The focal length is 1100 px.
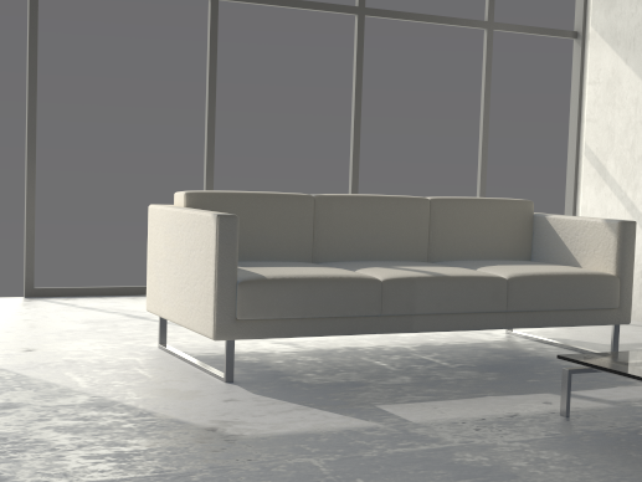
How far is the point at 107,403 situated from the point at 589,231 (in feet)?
7.57

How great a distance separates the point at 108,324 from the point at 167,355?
87cm

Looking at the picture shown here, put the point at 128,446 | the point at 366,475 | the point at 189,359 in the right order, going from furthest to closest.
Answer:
the point at 189,359 → the point at 128,446 → the point at 366,475

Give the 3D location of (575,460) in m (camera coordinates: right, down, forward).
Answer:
(0.69, 0.59, 2.96)

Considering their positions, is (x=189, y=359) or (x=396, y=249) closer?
(x=189, y=359)

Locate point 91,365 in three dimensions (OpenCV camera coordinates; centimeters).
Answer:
(-85, 46, 410)

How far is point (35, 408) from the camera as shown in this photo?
133 inches

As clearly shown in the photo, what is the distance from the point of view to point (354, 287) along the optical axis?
4.03 m

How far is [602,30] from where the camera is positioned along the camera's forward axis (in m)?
6.23

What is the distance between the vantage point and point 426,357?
4.55 metres

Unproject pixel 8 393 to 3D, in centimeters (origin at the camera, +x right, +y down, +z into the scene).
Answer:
(-101, 49, 357)

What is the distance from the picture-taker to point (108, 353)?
4381 millimetres

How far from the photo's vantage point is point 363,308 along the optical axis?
4.05 m

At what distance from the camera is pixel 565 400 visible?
3.49 m

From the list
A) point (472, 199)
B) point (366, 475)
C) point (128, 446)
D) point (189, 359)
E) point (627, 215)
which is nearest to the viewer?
point (366, 475)

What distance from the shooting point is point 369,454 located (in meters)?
2.95

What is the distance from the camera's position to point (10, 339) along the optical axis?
4.64 metres

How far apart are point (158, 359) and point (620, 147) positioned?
308 cm

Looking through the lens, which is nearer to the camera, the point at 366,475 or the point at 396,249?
the point at 366,475

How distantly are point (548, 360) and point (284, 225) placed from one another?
48.4 inches

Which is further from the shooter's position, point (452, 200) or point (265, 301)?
point (452, 200)

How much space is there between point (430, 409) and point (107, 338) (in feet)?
5.78

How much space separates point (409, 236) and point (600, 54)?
7.02ft
